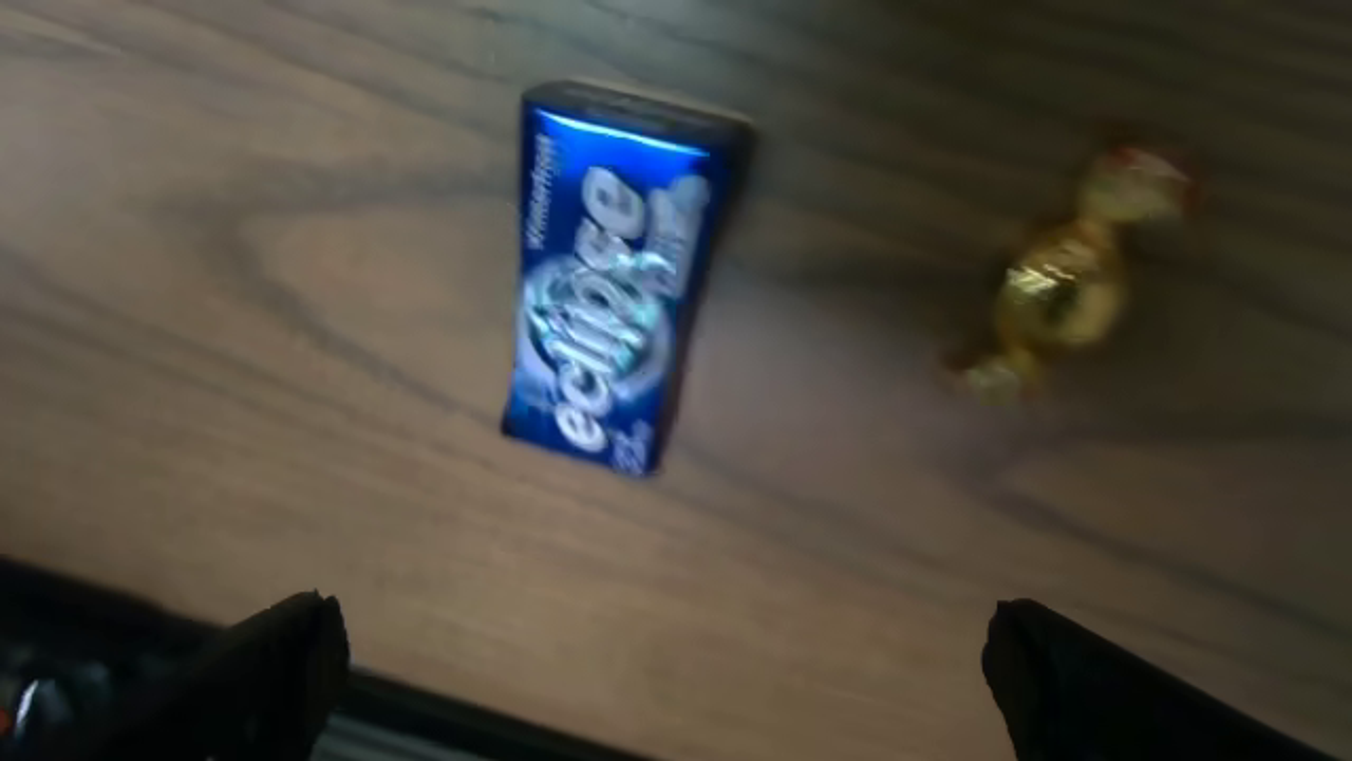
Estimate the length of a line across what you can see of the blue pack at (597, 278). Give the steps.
Physical span ≈ 7.8 cm
Opposite edges: (555, 449), (643, 96)
Apparent span = sqrt((643 - 555)^2 + (449 - 96)^2) = 364 px
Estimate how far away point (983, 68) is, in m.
0.122
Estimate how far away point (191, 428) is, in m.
0.203
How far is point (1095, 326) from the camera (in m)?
0.127
